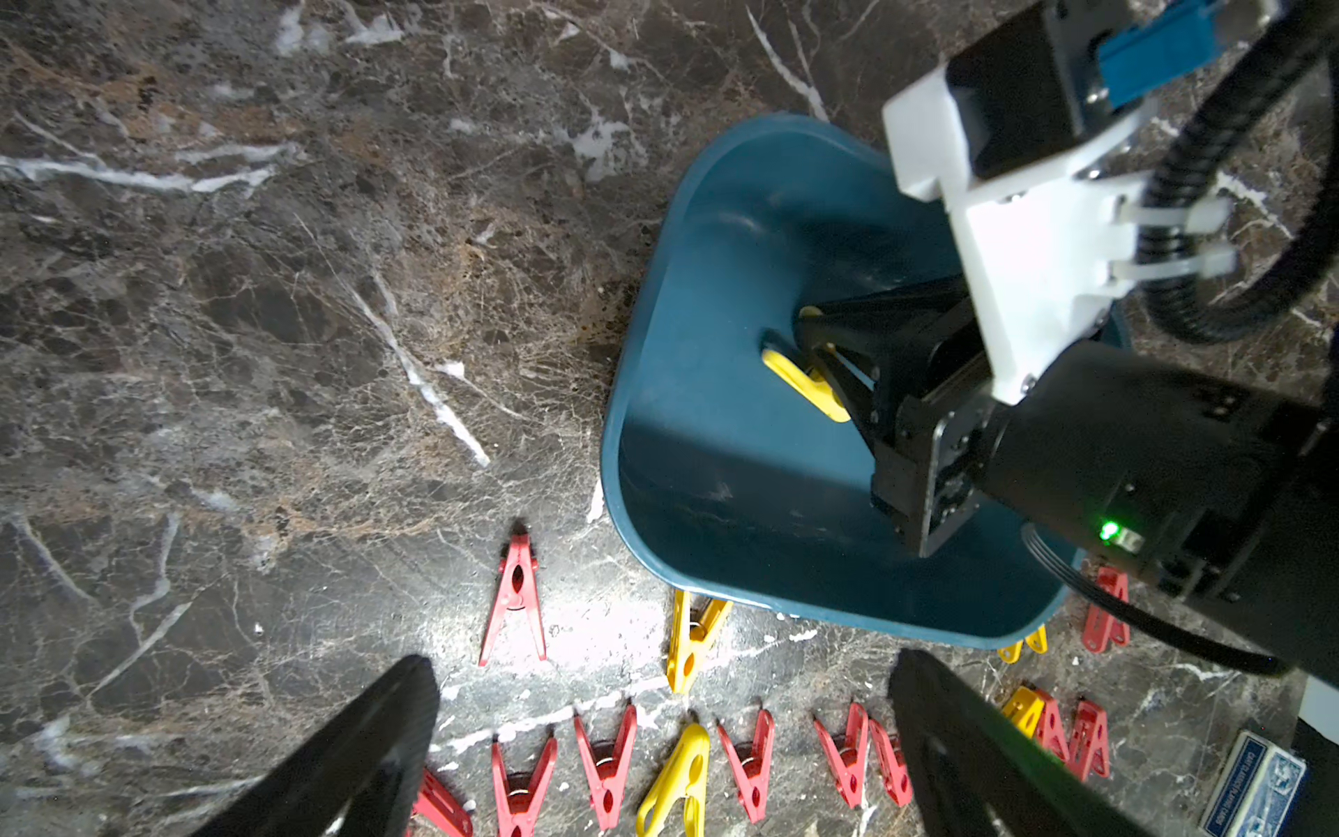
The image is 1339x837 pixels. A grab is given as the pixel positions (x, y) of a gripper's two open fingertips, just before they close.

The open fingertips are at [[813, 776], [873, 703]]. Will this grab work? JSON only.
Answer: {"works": true}

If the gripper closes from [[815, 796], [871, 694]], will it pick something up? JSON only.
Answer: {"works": true}

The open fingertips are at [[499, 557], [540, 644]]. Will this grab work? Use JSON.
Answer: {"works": false, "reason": "too_narrow"}

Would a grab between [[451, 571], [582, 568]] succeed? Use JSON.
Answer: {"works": false, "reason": "blocked"}

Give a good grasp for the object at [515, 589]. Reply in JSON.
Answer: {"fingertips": [[468, 597], [568, 605]]}

